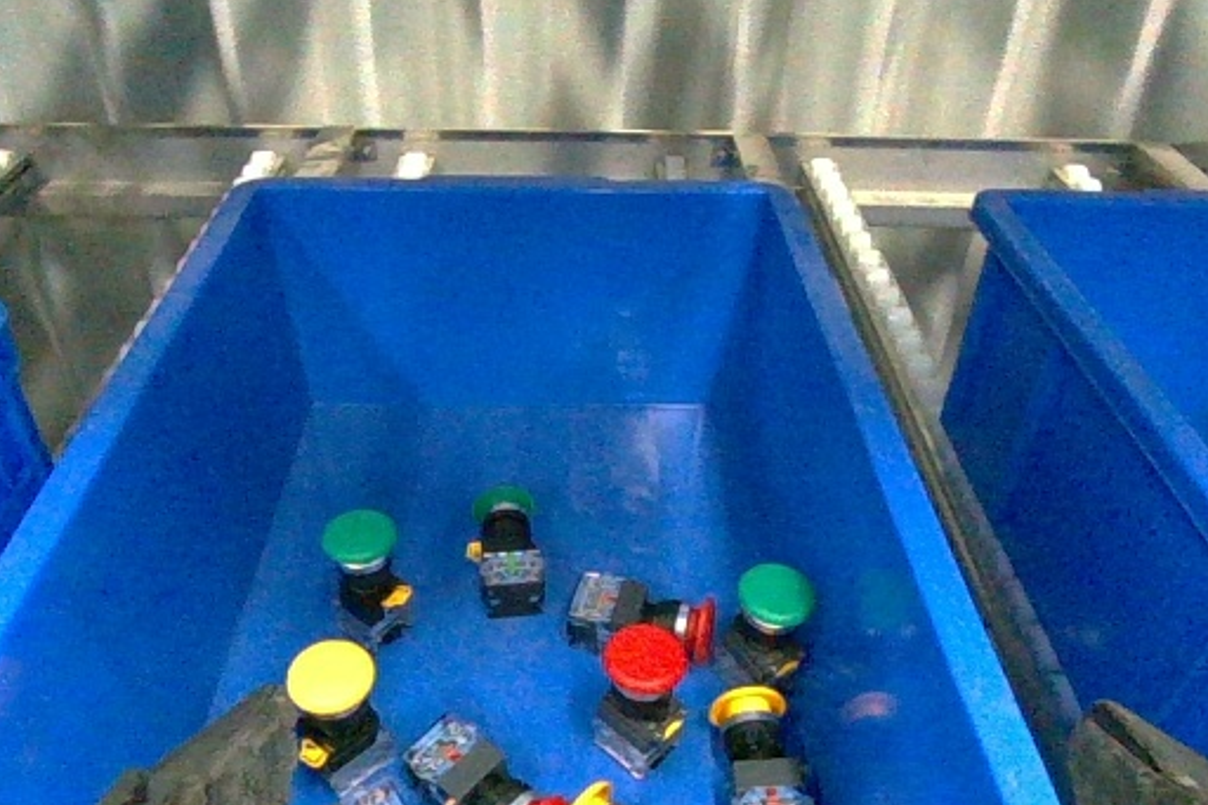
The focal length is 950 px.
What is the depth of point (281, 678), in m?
0.505
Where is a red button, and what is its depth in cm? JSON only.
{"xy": [642, 655], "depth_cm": 44.7}
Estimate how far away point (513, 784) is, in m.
0.420
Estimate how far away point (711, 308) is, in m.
0.662
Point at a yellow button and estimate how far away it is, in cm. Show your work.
Pixel: (333, 676)
Edge pixels: (286, 678), (373, 678)
Span in the image = 373 - 286 = 87 px
True span ≈ 3.9 cm
Distance from the camera = focal length * true span / span in the image = 950 * 3.9 / 87 = 42.6 cm
